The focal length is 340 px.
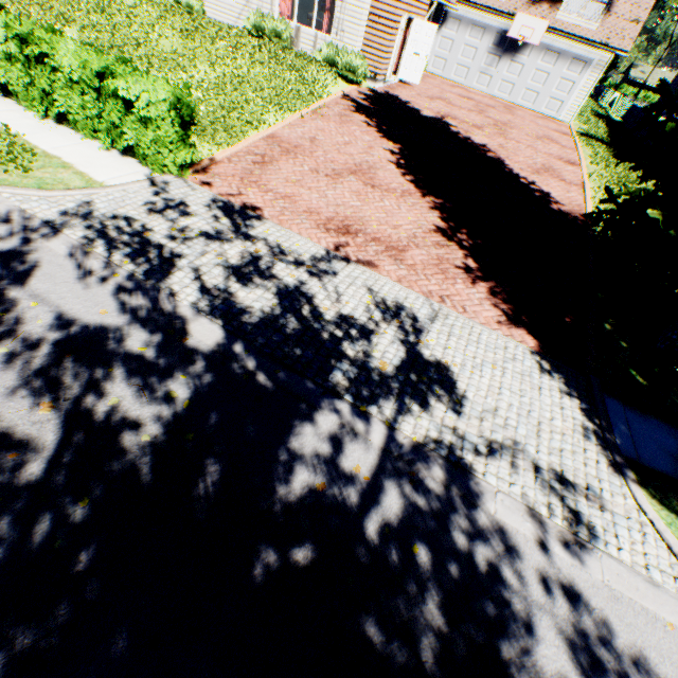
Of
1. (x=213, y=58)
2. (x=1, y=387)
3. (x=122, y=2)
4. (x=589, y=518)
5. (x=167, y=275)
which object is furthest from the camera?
(x=122, y=2)

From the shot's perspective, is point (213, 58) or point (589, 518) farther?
point (213, 58)

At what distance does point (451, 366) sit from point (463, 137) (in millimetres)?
11647

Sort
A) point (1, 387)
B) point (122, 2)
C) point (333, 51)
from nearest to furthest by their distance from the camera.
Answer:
1. point (1, 387)
2. point (333, 51)
3. point (122, 2)

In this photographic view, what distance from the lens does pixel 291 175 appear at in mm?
9141

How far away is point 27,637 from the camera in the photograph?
104 inches

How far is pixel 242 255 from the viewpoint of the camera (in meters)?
6.48

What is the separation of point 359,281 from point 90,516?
17.7ft

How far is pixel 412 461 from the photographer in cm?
440

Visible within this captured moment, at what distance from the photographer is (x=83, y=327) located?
4.64m

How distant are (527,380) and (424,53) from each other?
17354 mm

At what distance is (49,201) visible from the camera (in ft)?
20.8

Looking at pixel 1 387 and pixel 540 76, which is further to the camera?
pixel 540 76

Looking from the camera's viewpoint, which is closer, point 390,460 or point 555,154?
point 390,460

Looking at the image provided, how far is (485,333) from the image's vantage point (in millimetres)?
6688

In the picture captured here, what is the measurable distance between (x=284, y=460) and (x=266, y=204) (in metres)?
6.28

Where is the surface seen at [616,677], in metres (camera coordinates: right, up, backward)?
(2.72, -3.32, -3.33)

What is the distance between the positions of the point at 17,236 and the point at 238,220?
3693mm

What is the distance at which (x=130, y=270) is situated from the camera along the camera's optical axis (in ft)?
18.3

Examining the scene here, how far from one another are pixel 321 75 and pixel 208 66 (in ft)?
14.4

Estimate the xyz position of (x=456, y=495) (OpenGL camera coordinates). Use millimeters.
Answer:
(1457, -1945, -4219)

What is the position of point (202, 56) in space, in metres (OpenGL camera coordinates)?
(-5.22, 10.83, -13.01)

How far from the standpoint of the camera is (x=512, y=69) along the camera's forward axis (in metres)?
19.8
